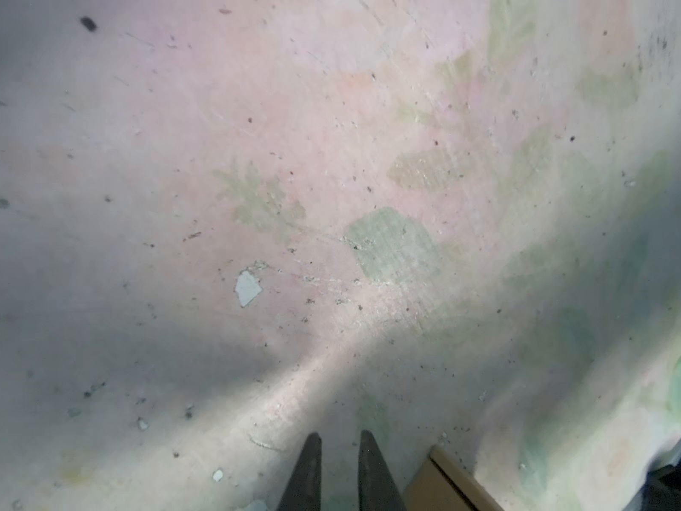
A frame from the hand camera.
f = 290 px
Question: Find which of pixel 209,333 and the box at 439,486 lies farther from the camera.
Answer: The box at 439,486

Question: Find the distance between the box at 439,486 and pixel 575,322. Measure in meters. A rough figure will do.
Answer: 0.13 m

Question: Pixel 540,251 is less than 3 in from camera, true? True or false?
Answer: False

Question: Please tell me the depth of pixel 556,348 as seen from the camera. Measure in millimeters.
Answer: 172 mm

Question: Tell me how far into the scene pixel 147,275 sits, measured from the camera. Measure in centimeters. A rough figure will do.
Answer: 10 cm

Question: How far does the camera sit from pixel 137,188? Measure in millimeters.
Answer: 98 mm

